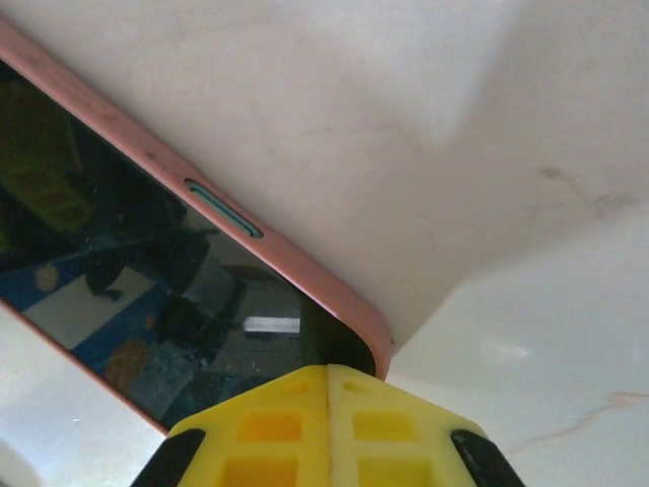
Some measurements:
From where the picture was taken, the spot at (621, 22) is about 2.4 inches away.
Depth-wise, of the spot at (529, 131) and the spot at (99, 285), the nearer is the spot at (529, 131).
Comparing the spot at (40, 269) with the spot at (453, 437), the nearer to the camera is the spot at (453, 437).
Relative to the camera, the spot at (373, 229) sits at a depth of 3.4 inches.
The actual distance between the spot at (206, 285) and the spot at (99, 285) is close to 1.3 inches.
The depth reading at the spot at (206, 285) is 3.8 inches.
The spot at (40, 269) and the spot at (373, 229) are 3.7 inches apart.
